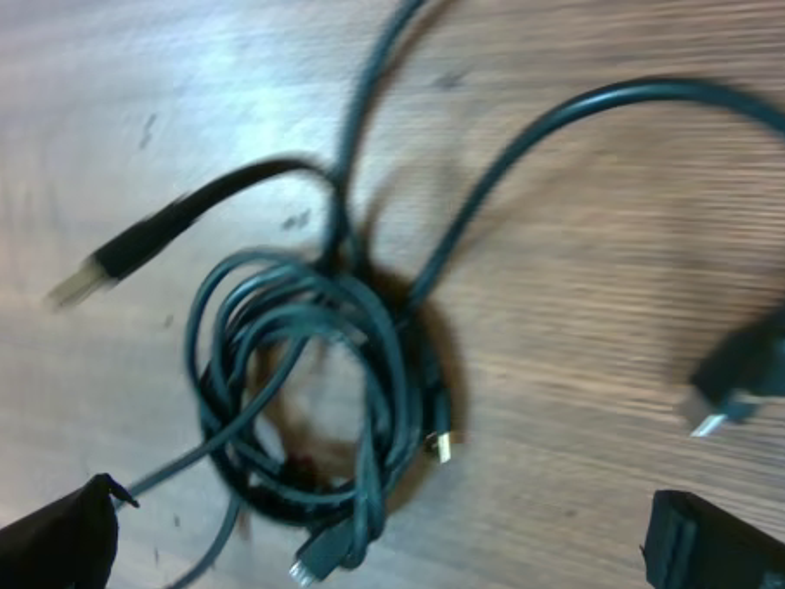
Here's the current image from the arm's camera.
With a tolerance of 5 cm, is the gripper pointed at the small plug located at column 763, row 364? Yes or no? no
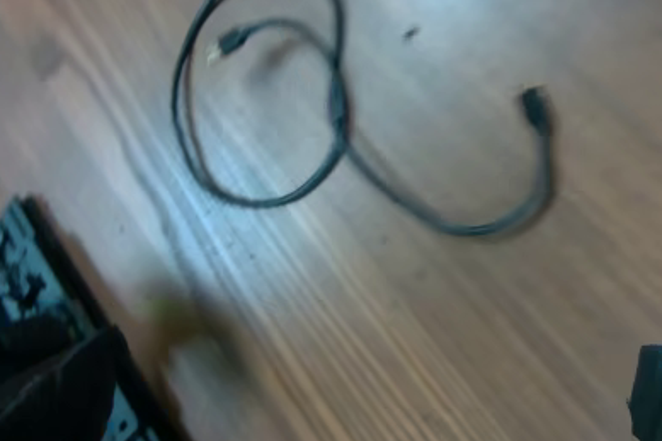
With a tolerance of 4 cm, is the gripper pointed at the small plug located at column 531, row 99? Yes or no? no
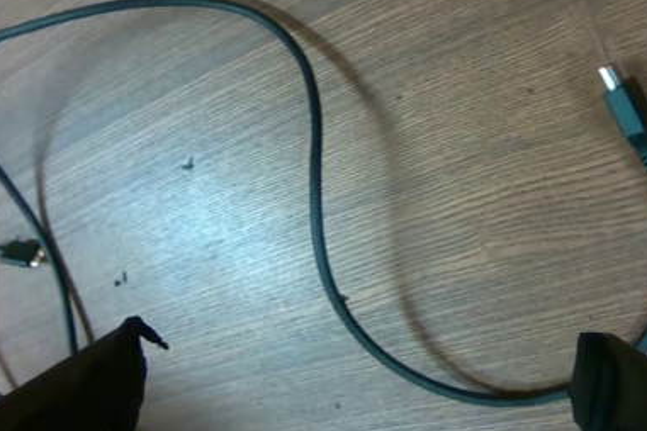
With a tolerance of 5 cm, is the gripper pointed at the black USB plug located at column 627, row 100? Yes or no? no
